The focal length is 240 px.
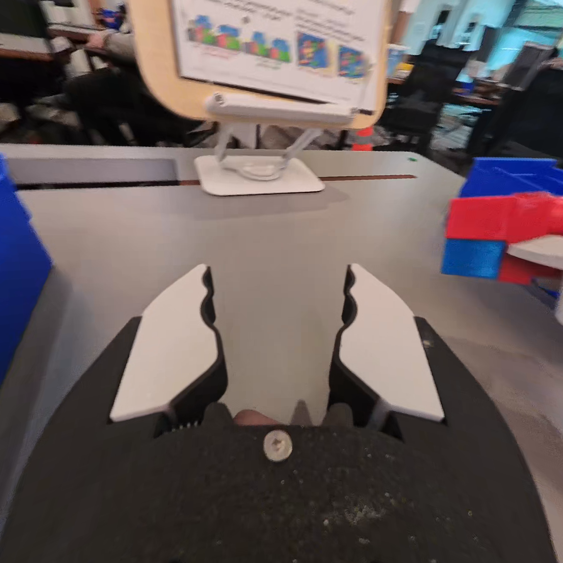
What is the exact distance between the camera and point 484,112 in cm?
296.5

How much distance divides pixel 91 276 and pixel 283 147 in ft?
9.834

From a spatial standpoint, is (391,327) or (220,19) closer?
(391,327)

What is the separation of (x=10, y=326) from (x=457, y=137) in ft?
19.309

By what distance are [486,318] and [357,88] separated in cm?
36.0

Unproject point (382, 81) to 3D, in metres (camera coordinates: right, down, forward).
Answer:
(0.156, -0.309, 0.365)

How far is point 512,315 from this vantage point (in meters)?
0.281

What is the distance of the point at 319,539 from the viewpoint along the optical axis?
3.8cm

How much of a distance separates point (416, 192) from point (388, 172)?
101mm

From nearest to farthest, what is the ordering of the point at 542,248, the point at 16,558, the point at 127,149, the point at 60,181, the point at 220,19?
the point at 16,558
the point at 542,248
the point at 220,19
the point at 60,181
the point at 127,149

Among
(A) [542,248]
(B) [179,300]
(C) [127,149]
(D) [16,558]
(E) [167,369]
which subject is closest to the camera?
(D) [16,558]

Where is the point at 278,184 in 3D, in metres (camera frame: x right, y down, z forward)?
(-0.006, -0.180, 0.436)

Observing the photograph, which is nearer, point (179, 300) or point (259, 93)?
point (179, 300)

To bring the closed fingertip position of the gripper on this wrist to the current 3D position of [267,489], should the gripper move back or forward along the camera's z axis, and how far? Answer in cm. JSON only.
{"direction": "back", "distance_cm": 10.0}

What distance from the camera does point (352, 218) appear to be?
39.3 cm

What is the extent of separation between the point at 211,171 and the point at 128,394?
45.1 cm

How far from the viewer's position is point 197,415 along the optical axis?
69mm

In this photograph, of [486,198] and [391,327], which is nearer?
[391,327]

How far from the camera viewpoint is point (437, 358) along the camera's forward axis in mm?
72

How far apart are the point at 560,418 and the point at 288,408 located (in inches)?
9.20

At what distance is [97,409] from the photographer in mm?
59

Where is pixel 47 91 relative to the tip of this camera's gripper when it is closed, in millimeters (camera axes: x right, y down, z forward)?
(-1698, -1374, 1573)

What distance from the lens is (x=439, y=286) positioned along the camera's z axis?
30.0cm

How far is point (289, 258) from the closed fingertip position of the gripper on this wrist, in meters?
0.159

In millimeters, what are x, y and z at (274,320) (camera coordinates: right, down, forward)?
(-7, 39, 232)

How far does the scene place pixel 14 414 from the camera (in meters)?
0.154

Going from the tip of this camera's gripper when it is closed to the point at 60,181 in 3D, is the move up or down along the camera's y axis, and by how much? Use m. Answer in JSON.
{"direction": "up", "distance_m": 0.141}
